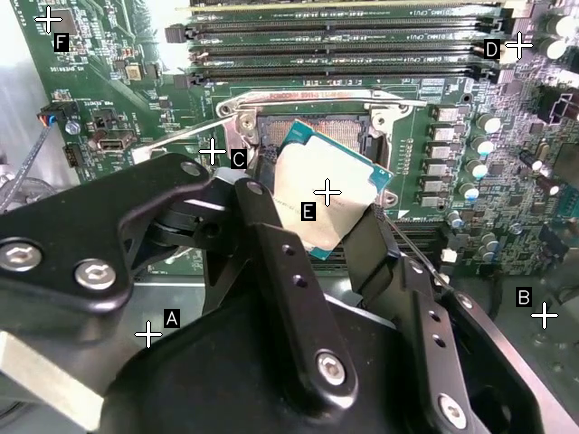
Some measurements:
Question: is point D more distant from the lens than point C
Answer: No

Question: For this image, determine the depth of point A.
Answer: About 8.6 in.

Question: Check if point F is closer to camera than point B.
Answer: Yes

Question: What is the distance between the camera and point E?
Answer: I'd estimate 5.9 in.

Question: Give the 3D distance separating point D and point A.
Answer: Around 9.7 in.

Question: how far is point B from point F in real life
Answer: Straight line: 12.2 in.

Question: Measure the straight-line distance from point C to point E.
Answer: 3.4 in

